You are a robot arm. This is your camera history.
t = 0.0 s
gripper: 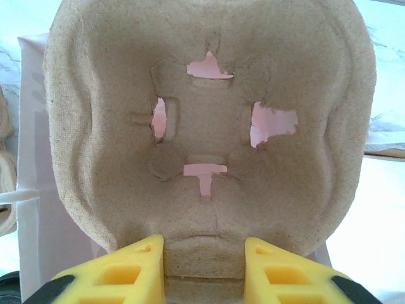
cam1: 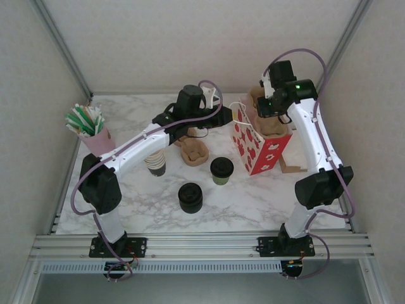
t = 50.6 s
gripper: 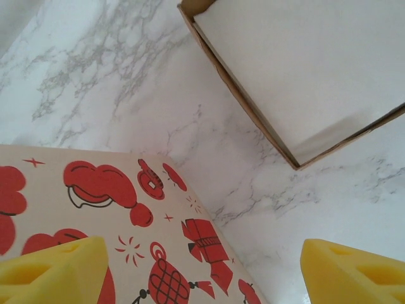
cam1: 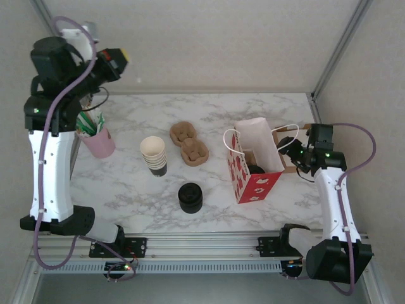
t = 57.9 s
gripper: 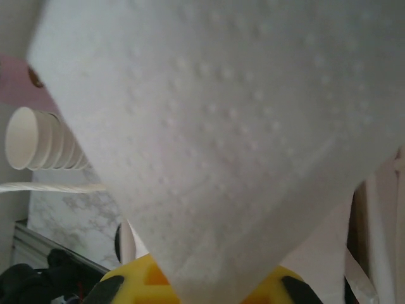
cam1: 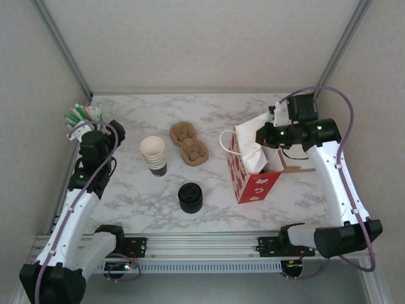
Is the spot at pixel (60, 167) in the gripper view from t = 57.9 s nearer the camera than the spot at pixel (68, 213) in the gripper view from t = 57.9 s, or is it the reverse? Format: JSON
{"estimate": "spot at pixel (60, 167) in the gripper view from t = 57.9 s"}
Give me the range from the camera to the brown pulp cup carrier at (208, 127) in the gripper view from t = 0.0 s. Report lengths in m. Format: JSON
{"estimate_m": 0.120}
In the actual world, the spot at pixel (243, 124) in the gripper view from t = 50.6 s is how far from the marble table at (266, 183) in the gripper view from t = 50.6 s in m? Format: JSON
{"estimate_m": 0.069}
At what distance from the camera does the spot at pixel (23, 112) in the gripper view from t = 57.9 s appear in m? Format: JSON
{"estimate_m": 0.351}
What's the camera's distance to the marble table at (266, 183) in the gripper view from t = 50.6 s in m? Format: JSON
{"estimate_m": 0.264}
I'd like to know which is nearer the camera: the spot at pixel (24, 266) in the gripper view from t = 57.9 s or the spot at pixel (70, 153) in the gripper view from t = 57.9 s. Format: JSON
{"estimate": "spot at pixel (70, 153) in the gripper view from t = 57.9 s"}
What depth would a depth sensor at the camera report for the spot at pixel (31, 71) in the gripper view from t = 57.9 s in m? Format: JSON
{"estimate_m": 0.543}
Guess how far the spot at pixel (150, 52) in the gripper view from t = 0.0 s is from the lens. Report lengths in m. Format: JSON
{"estimate_m": 0.099}
